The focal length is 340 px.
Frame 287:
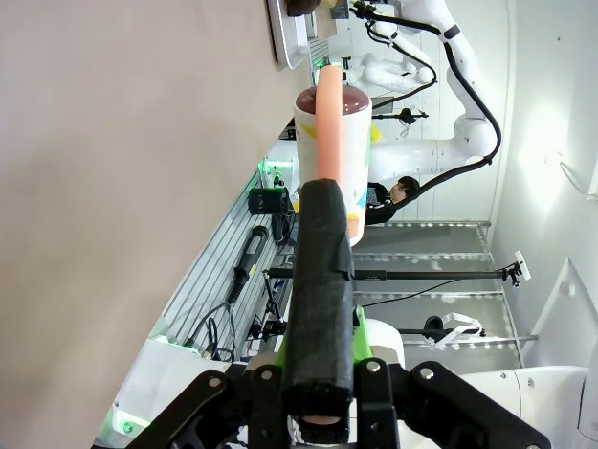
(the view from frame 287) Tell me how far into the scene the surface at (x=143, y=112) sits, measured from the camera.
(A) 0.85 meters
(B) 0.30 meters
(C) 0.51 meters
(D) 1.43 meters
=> B
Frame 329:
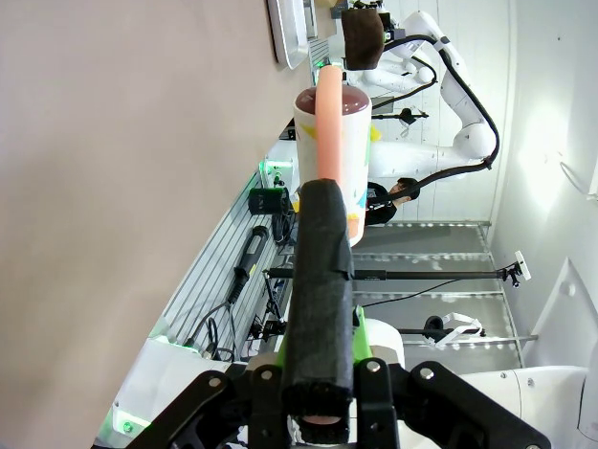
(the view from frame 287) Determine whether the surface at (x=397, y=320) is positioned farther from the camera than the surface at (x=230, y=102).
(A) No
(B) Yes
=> B
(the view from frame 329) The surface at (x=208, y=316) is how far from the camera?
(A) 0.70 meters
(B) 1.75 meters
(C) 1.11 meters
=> A
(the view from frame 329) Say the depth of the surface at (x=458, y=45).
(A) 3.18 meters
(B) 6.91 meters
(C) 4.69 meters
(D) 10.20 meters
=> A
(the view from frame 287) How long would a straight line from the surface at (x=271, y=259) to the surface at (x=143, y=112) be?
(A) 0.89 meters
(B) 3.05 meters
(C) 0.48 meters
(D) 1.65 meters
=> A
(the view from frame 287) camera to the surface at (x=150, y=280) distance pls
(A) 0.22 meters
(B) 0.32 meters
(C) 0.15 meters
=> B
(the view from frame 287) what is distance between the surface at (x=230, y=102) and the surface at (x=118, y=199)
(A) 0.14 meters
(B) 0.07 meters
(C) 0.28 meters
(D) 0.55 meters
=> C
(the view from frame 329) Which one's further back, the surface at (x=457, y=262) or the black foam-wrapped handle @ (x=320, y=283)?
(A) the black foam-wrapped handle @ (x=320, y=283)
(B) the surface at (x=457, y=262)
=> B
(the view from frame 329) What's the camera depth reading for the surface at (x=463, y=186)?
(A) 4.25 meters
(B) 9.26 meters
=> A
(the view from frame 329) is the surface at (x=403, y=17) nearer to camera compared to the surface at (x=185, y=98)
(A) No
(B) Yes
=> A
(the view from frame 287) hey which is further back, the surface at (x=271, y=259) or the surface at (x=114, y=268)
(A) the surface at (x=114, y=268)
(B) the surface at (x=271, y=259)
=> B
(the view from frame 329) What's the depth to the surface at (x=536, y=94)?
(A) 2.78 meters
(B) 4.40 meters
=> A
